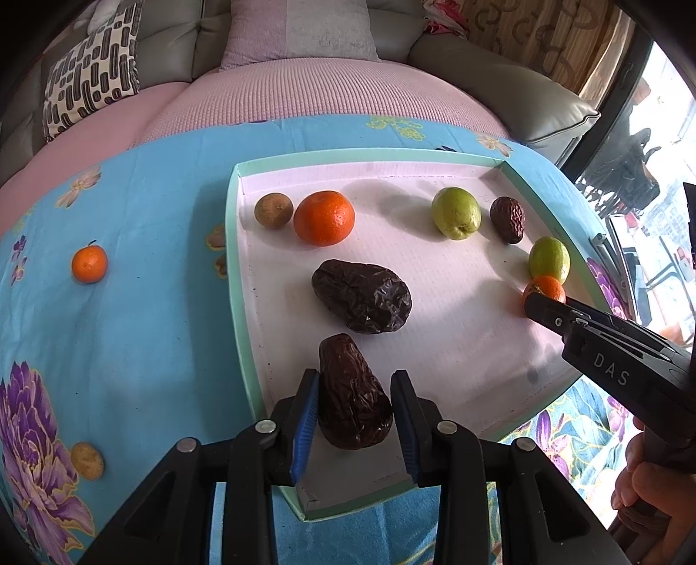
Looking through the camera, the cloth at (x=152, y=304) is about 142 millimeters away.
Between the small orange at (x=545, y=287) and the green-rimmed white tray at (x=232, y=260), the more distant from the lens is the small orange.
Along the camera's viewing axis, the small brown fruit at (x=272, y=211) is 162 millimeters out.
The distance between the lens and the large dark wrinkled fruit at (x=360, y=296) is 129 millimeters.
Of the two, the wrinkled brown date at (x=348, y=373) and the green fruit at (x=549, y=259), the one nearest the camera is the wrinkled brown date.
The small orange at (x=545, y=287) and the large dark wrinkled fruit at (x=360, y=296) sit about 137 millimeters from each other.
